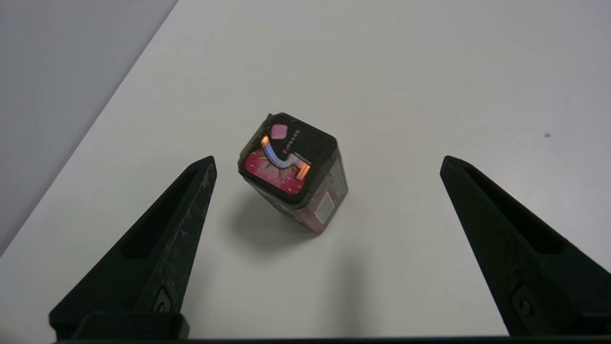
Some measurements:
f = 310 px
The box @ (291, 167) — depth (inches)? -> It's about 6.4 in away.
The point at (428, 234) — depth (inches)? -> It's about 8.4 in away.
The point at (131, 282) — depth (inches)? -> It's about 2.6 in away.
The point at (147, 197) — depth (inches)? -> It's about 10.8 in away.
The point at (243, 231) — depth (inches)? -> It's about 9.5 in away.
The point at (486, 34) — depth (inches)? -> It's about 10.5 in away.
